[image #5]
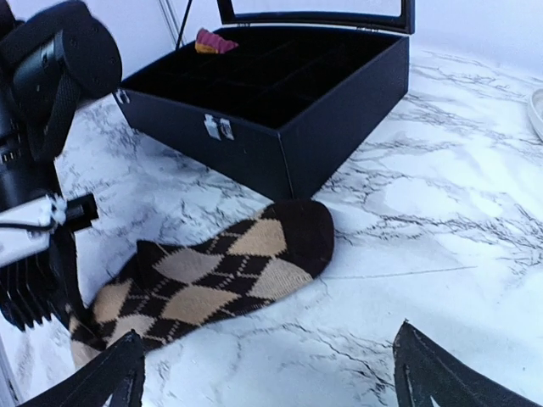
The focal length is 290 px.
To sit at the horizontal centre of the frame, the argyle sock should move right.
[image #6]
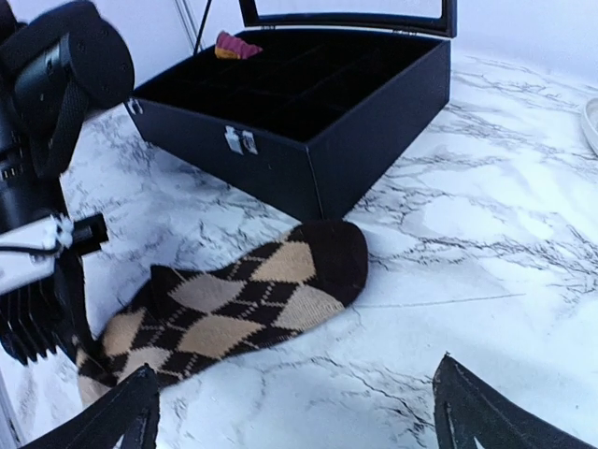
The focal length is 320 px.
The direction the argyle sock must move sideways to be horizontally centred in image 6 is right.
